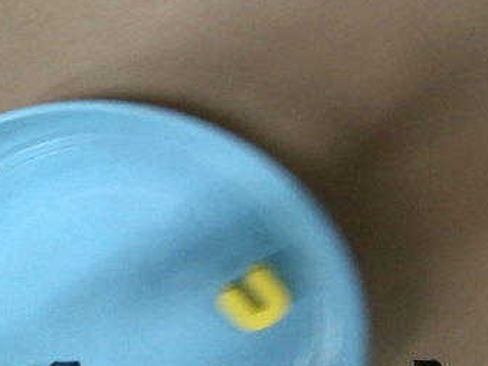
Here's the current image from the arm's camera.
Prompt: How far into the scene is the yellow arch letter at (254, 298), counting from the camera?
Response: 22.8 cm

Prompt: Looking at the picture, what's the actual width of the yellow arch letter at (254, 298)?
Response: 2.8 cm

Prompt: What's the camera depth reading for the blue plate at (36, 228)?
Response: 22.5 cm

